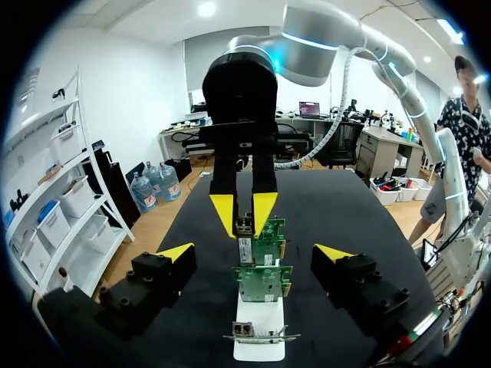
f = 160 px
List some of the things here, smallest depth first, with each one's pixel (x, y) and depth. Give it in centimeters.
white storage bin: [386, 198]; 138.0 cm
large water bottle: [142, 189]; 157.0 cm
black office chair: [341, 149]; 166.0 cm
large water bottle: [153, 173]; 175.9 cm
large water bottle: [170, 189]; 182.5 cm
laptop: [307, 110]; 231.4 cm

